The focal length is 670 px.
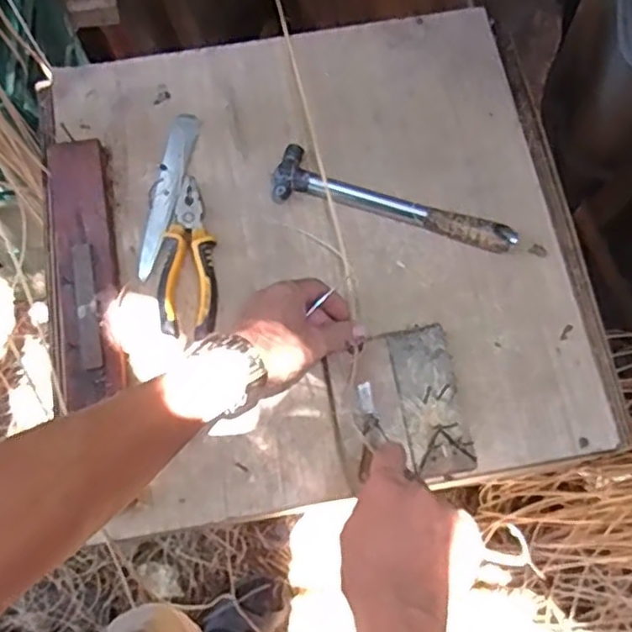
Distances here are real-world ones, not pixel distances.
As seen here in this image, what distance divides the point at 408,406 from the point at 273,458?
4.88 inches

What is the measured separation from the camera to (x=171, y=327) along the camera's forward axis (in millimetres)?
603

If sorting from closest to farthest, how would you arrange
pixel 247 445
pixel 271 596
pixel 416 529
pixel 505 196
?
1. pixel 416 529
2. pixel 247 445
3. pixel 505 196
4. pixel 271 596

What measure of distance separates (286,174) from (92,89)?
0.754 ft

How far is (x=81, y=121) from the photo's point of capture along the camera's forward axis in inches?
26.63

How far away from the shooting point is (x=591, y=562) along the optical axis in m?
1.086

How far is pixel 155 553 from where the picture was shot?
4.013 ft

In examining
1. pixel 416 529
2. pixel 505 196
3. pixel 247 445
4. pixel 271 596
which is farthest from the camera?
pixel 271 596

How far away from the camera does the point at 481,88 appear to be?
2.270 ft

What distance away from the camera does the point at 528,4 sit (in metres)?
0.798

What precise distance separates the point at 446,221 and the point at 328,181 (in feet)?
0.386

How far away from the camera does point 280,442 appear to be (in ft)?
1.913

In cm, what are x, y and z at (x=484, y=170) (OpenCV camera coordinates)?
(16.6, -14.4, 66.3)

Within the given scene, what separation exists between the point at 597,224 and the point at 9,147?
0.877 meters

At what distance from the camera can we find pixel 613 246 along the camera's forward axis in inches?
51.01

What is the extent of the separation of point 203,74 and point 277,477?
417 millimetres

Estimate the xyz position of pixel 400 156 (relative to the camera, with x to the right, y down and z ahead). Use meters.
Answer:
(0.083, -0.157, 0.662)

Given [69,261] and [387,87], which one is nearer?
[69,261]

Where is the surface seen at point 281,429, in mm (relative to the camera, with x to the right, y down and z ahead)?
(-30, 99, 588)

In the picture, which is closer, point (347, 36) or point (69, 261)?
point (69, 261)

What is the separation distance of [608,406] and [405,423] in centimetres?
18.7

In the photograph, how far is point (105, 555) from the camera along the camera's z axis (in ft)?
4.071

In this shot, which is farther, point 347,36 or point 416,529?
point 347,36
